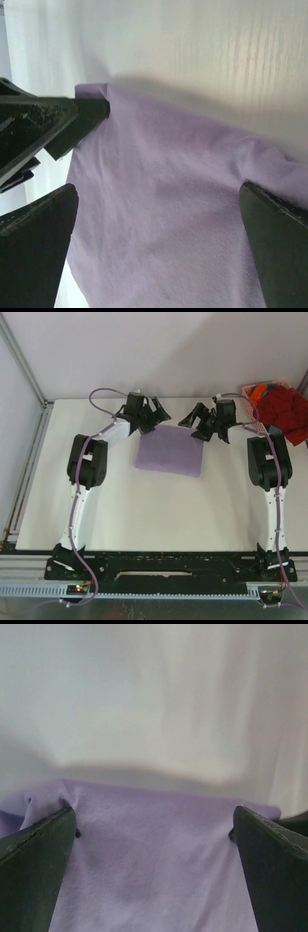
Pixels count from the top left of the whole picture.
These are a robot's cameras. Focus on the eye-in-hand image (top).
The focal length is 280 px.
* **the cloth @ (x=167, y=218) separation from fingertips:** 0.056 m
